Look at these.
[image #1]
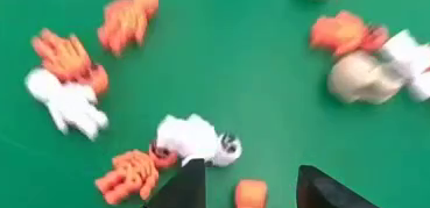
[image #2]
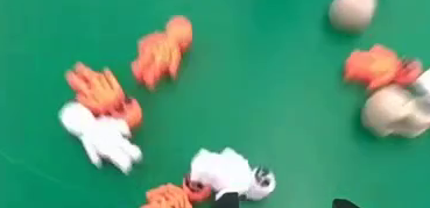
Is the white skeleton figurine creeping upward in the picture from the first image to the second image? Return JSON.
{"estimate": "no"}
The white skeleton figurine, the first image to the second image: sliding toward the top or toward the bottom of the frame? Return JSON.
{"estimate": "toward the bottom"}
